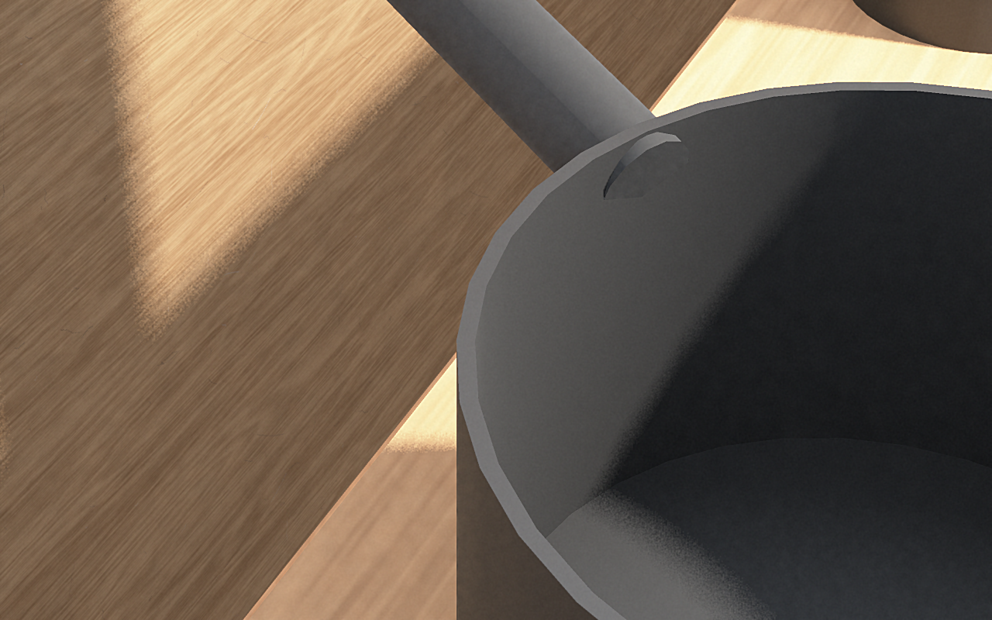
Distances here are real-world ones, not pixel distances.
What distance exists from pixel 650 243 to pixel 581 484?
0.06m

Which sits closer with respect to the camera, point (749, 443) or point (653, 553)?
point (653, 553)

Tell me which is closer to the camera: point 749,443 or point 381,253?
point 749,443

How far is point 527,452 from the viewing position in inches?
14.75

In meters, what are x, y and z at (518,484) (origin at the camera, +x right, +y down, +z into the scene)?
(0.004, 0.034, 0.375)

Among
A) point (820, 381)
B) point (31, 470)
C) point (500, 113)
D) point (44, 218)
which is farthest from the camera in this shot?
point (31, 470)

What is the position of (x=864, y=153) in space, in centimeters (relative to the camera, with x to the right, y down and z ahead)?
(7.3, -3.1, 38.0)

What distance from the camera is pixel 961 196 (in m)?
0.39

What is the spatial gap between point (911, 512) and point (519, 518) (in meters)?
0.16

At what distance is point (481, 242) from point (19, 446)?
0.48 m

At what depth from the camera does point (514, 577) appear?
28.4 cm

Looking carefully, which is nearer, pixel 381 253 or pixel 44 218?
pixel 44 218

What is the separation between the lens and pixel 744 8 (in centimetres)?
57.8

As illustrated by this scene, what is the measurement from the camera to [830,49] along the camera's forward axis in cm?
56.2

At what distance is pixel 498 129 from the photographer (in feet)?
3.87

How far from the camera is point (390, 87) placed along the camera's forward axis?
1.01 metres

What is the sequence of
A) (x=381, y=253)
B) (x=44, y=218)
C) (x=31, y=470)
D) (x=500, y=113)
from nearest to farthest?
(x=500, y=113), (x=44, y=218), (x=31, y=470), (x=381, y=253)

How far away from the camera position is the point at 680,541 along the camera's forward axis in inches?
15.80

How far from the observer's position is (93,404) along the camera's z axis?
0.83m

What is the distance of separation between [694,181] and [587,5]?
35.55 inches

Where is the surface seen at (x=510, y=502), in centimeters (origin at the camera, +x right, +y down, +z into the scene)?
(0.2, 2.8, 28.1)

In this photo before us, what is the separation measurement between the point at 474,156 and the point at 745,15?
0.59m

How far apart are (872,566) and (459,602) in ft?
0.36
